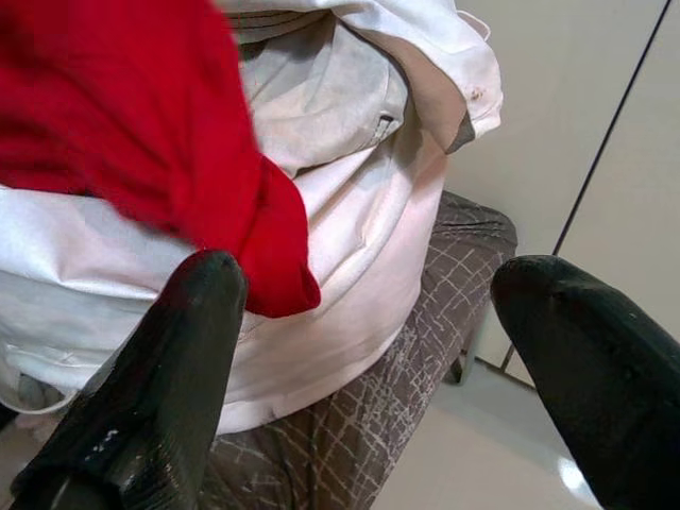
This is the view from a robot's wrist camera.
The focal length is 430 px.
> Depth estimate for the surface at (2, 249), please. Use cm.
17.6 cm.
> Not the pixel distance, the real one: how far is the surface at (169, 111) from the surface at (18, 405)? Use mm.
257 mm.
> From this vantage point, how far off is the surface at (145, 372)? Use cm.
6.1 cm.
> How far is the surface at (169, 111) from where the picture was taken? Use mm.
167 mm.
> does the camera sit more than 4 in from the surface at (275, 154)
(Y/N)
Y.
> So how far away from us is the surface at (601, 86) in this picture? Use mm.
365 mm.
